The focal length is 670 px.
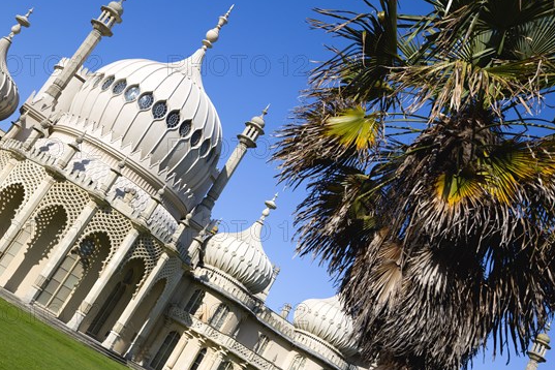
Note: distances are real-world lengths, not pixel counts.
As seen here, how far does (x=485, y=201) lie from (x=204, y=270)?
35.0 meters

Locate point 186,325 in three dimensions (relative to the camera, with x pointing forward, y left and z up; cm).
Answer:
(3976, 537, -826)

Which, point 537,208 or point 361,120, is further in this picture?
point 361,120

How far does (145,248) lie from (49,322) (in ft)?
21.2

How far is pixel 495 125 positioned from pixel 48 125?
99.3ft

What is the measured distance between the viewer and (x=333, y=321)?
4799cm

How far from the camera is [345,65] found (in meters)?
9.84

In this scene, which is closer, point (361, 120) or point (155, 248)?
point (361, 120)

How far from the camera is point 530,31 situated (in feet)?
28.2

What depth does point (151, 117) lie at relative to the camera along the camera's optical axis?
37150mm

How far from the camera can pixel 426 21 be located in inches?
349

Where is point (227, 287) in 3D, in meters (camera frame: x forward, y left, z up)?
(42.05, 3.10, -6.42)

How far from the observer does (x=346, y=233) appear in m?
10.1

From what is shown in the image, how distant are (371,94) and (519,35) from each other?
2.33 meters

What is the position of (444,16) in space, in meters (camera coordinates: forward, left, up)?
(8.13, -2.02, 2.04)

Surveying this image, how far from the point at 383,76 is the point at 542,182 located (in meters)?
3.05

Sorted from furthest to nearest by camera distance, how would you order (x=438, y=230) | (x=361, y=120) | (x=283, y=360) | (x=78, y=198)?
(x=283, y=360), (x=78, y=198), (x=361, y=120), (x=438, y=230)

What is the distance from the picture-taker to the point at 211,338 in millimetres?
40099

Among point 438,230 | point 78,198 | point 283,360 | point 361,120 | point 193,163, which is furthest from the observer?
point 283,360

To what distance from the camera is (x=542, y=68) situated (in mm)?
8159

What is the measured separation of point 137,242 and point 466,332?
1043 inches

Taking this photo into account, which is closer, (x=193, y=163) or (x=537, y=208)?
(x=537, y=208)

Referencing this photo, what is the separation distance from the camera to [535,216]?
7.97 m
